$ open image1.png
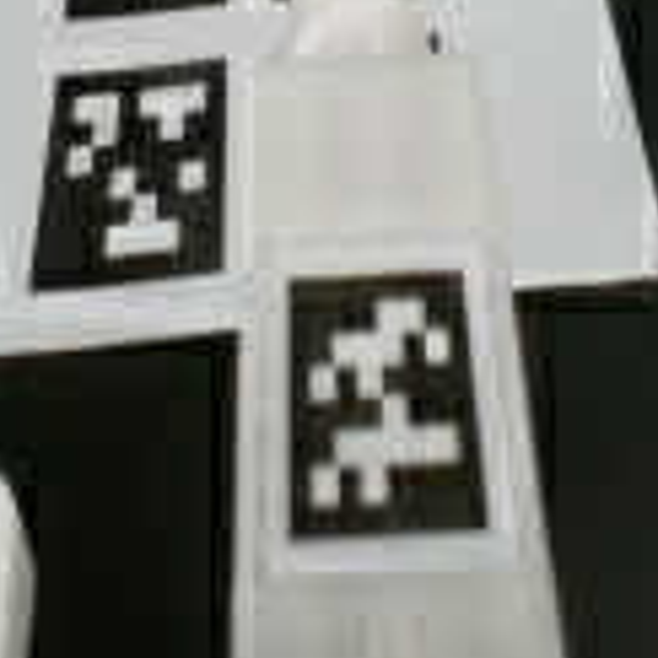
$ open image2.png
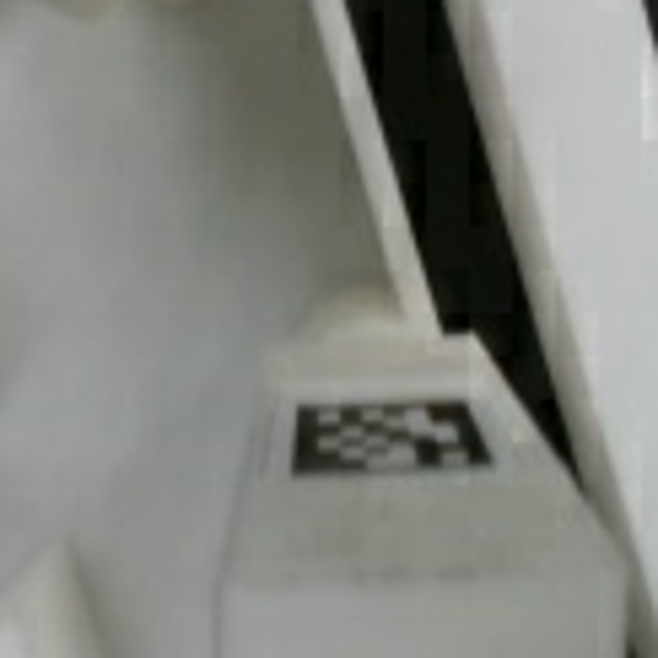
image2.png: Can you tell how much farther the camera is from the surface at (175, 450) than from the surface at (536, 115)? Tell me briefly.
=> 3.1 centimetres more distance.
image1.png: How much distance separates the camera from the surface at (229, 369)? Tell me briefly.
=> 20.0 centimetres.
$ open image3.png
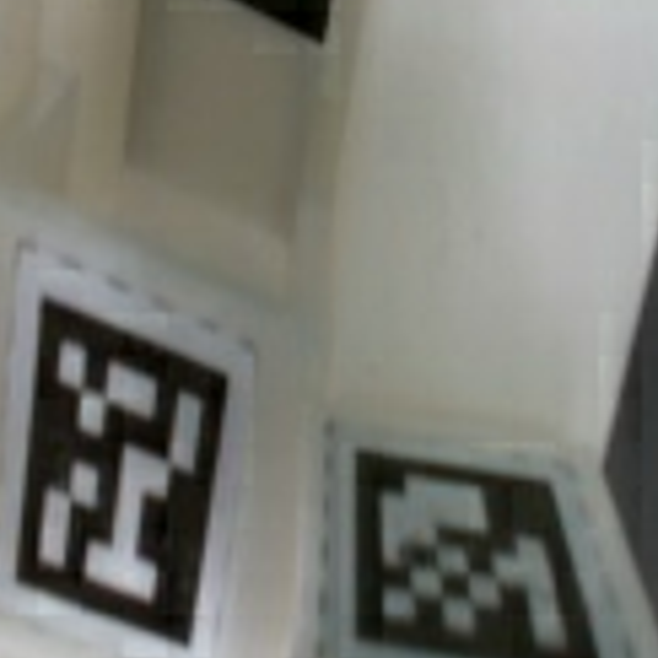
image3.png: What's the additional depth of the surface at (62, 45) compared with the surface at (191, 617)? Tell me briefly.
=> Looks like 5.4 centimetres.
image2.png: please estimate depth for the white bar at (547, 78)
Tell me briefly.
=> Roughly 12.1 centimetres.
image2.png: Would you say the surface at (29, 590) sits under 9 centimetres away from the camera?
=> no
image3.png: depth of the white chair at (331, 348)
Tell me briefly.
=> Close to 8.9 centimetres.
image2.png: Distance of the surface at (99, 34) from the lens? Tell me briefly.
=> Maybe 14.7 centimetres.
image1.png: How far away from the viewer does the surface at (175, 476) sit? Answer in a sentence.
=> The depth is 19.0 centimetres.
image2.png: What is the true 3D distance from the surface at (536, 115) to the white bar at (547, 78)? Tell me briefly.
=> About 0.3 centimetres, straight-line.
